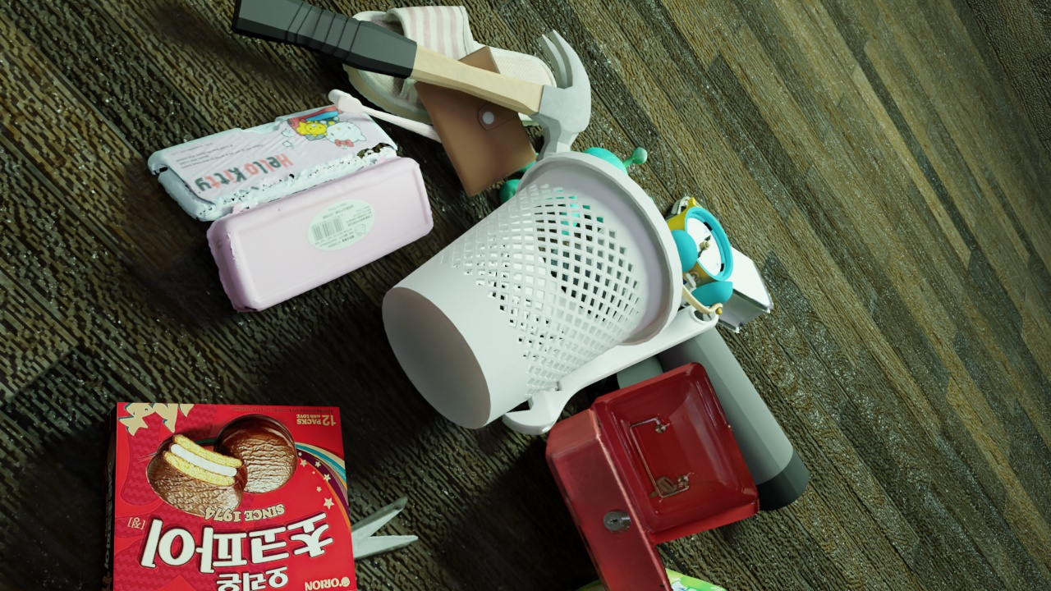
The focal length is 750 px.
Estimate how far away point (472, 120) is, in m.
0.724
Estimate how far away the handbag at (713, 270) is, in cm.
94.1
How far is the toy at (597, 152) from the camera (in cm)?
82.0
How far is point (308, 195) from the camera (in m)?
0.576
